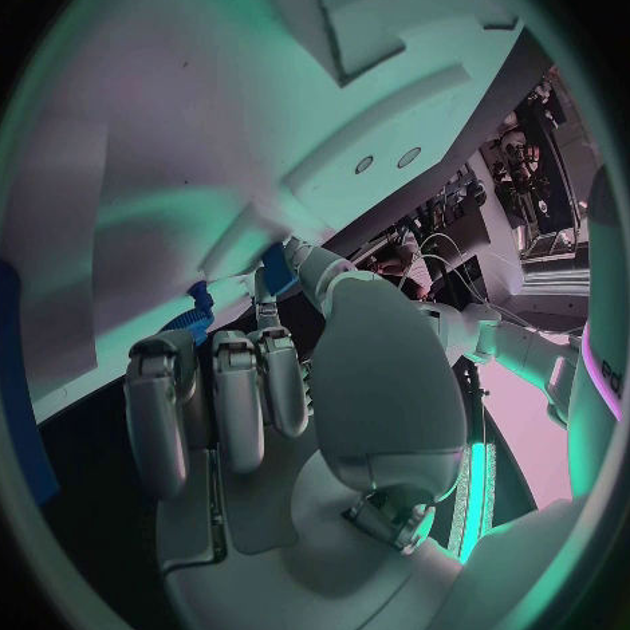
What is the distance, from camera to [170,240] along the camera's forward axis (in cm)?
6.2

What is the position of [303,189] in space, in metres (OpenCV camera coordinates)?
(-0.005, -0.051, 0.083)

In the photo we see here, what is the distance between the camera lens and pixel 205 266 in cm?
9.7

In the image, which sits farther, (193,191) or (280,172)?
(280,172)

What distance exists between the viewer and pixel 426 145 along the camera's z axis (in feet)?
0.338

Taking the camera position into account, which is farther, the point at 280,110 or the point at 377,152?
the point at 377,152

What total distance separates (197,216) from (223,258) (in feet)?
0.106

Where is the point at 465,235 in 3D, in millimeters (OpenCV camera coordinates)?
(1109, -463, 1019)

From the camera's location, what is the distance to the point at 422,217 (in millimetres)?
646

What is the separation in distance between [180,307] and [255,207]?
0.328ft

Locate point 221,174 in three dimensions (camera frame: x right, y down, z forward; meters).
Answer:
(-0.034, -0.042, 0.054)

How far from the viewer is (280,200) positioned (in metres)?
0.091

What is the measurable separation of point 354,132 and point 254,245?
0.255 ft

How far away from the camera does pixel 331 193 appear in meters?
0.105

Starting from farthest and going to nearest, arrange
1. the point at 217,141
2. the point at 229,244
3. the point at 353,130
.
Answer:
the point at 229,244 → the point at 353,130 → the point at 217,141

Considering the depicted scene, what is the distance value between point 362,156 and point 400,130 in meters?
0.024

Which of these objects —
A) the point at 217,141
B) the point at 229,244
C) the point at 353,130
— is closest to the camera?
the point at 217,141

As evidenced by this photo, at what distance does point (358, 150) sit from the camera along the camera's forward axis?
0.247 feet

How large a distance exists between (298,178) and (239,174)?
3.0 cm

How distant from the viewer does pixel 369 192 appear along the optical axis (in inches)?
5.49

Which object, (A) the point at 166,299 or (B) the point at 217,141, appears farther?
(A) the point at 166,299

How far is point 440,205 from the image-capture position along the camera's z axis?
106.2 cm

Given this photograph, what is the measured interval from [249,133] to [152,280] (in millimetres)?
77
